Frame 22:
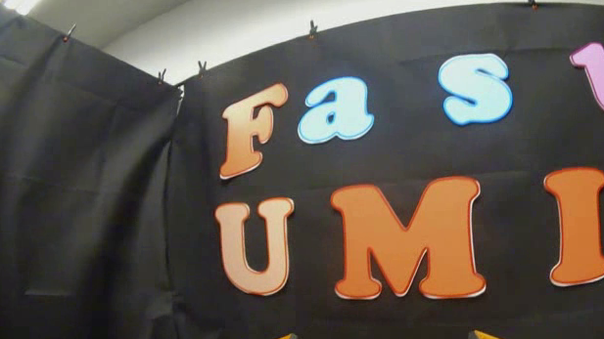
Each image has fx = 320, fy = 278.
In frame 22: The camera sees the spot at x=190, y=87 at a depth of one hundred forty centimetres.
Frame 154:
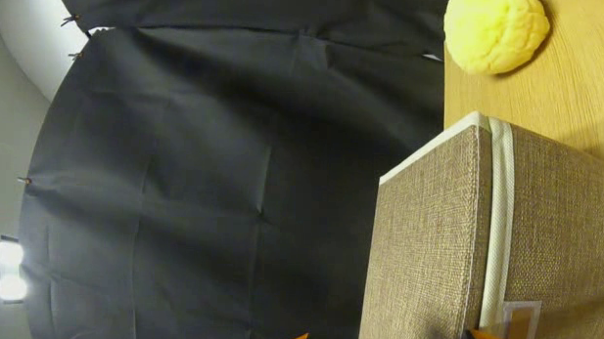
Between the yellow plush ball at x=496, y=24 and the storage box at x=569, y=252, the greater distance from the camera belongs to the yellow plush ball.
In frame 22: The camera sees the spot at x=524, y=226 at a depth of fifty-seven centimetres.
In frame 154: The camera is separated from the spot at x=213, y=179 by ninety-one centimetres.
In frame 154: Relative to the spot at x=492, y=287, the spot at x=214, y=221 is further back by seventy-seven centimetres.
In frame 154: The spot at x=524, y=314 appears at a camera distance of twelve centimetres.
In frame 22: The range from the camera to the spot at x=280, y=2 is one hundred fifty-eight centimetres.
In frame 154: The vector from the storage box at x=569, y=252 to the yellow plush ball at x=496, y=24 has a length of thirty-three centimetres.
